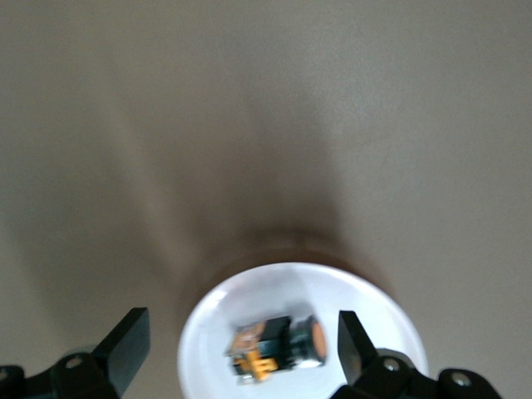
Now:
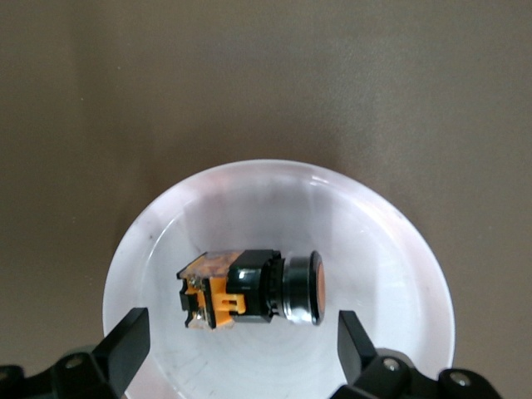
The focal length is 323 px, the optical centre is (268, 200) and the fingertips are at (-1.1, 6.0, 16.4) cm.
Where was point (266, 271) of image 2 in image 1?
[282, 336]
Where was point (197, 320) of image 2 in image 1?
[245, 379]
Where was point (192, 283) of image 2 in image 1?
[235, 357]
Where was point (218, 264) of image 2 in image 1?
[249, 338]
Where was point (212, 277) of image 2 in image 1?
[247, 351]
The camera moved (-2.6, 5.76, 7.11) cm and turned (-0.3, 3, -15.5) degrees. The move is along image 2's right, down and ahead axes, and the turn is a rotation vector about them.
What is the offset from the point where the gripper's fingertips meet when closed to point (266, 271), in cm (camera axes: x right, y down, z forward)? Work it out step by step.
Match in image 1: (282, 336)
Lens distortion: small
With the camera's turn undone = (282, 336) rotated by (0.3, -3, 15.5) degrees = (229, 331)
Parallax in y = 331 − 271 = 60 px
Pixels from centre = 331 − 200 = 131 px
Depth = (focal length × move down − pixels from centre × move ahead) ÷ parallax = (323 × 5.76 − 131 × 7.11) ÷ 60 = (1860.48 − 931.41) ÷ 60 = 929.07 ÷ 60 = 15.5 cm
Right of the camera = (x − centre x) × depth ÷ focal length = (266 − 268) × 15.5 ÷ 323 = -0.1 cm
Down from the camera = (y − centre y) × depth ÷ focal length = (271 − 200) × 15.5 ÷ 323 = 3.4 cm
From the fingertips = (right, down, depth) − fingertips = (-0.1, 3.4, 15.5) − (-1.1, 6.0, 16.4) = (1.0, -2.6, -0.9) cm
If I closed now, would that point be between the fingertips? no
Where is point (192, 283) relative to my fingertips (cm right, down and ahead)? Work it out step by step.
Match in image 1: (235, 357)
Lens distortion: small
With the camera's turn undone = (235, 357) rotated by (0.3, -3, 15.5) degrees = (177, 340)
Parallax in y = 340 − 283 = 57 px
Pixels from centre = 340 − 200 = 140 px
Depth = (focal length × move down − pixels from centre × move ahead) ÷ parallax = (323 × 5.76 − 140 × 7.11) ÷ 57 = (1860.48 − 995.4) ÷ 57 = 865.08 ÷ 57 = 15.2 cm
Right of the camera = (x − centre x) × depth ÷ focal length = (192 − 268) × 15.2 ÷ 323 = -3.6 cm
Down from the camera = (y − centre y) × depth ÷ focal length = (283 − 200) × 15.2 ÷ 323 = 3.9 cm
From the fingertips = (right, down, depth) − fingertips = (-3.6, 3.9, 15.2) − (-1.1, 6.0, 16.4) = (-2.5, -2.1, -1.2) cm
If I closed now, would that point be between the fingertips? no
